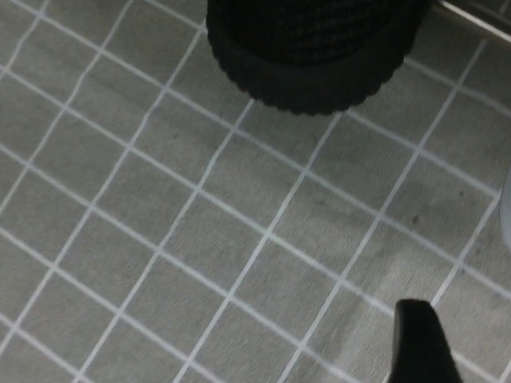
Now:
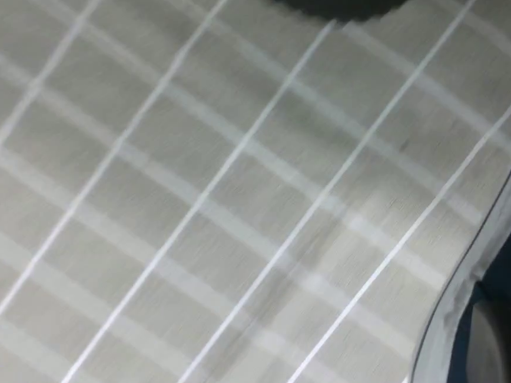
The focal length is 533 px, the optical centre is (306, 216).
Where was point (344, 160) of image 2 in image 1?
[362, 238]
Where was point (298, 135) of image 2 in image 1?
[316, 220]
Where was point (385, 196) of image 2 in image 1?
[406, 268]
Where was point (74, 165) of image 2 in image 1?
[123, 271]
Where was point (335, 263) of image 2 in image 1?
[366, 339]
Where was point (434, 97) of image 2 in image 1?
[439, 170]
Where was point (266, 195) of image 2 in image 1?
[293, 279]
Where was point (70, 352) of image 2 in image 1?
out of view
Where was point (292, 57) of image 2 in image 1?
[303, 153]
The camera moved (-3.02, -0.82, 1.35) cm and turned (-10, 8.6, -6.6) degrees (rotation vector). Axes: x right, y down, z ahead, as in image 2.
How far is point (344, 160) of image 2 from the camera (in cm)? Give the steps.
In image 1: (362, 238)
Lens distortion: small
Without the rotation = (362, 238) rotated by (10, -8.6, 6.6) degrees = (284, 146)
Shift in x = 284 − 344 = -60 px
Pixels from centre = 284 − 306 = -22 px
Depth = (focal length × move right − pixels from centre × move ahead) / shift = (533 × (-3.02) − (-22) × 1.35) / (-60) = (-1609.66 − (-29.7)) / (-60) = -1579.96 / (-60) = 26.3 cm
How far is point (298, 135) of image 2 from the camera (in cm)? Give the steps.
In image 1: (316, 220)
Lens distortion: small
Without the rotation = (316, 220) rotated by (10, -8.6, 6.6) degrees = (240, 122)
Shift in x = 240 − 298 = -58 px
Pixels from centre = 240 − 306 = -66 px
Depth = (focal length × move right − pixels from centre × move ahead) / shift = (533 × (-3.02) − (-66) × 1.35) / (-58) = (-1609.66 − (-89.1)) / (-58) = -1520.56 / (-58) = 26.2 cm
